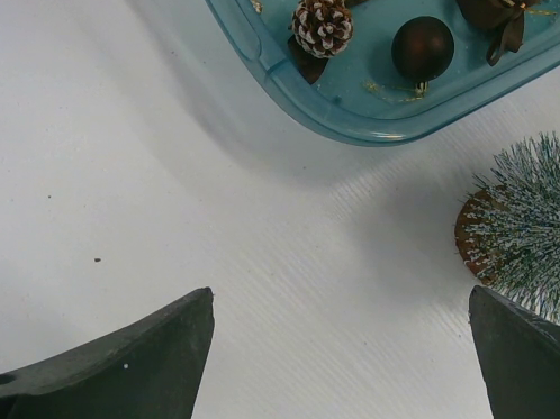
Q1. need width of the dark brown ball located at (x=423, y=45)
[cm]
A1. 4.7 cm

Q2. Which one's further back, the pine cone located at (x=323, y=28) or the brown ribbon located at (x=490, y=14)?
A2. the brown ribbon

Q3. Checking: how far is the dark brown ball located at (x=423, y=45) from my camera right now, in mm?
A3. 321 mm

